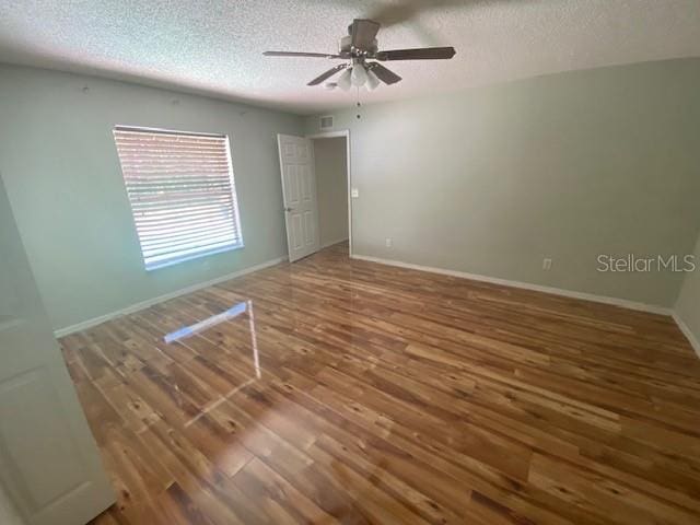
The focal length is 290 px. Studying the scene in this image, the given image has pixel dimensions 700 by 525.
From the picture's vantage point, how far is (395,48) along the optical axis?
242cm

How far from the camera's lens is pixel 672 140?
280cm

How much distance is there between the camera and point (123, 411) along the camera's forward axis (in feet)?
6.37

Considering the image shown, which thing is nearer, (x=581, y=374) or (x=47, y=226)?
(x=581, y=374)

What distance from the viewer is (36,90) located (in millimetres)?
2576

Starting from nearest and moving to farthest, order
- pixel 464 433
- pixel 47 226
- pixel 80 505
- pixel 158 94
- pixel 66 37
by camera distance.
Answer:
pixel 80 505
pixel 464 433
pixel 66 37
pixel 47 226
pixel 158 94

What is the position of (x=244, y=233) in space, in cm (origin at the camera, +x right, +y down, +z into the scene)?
(-165, -45, 452)

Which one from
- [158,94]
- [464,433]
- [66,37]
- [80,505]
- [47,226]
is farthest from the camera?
[158,94]

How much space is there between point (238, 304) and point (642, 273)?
4.59 m

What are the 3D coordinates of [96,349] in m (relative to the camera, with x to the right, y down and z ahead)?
(-2.34, 0.80, 2.67)

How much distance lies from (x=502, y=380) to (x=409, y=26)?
264 centimetres

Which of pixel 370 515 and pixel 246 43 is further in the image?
pixel 246 43

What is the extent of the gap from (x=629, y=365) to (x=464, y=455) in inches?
69.4

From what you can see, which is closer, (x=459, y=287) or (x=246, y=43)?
(x=246, y=43)

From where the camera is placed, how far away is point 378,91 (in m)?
3.72

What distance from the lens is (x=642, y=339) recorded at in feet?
8.67

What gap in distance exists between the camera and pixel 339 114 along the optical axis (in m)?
4.85

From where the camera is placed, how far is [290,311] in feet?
11.0

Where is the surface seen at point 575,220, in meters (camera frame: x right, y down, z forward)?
(2.62, -0.49, 3.35)

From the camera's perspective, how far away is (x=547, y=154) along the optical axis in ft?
11.0

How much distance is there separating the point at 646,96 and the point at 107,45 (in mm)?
4783

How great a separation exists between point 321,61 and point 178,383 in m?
2.96

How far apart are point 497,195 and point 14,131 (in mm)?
4995
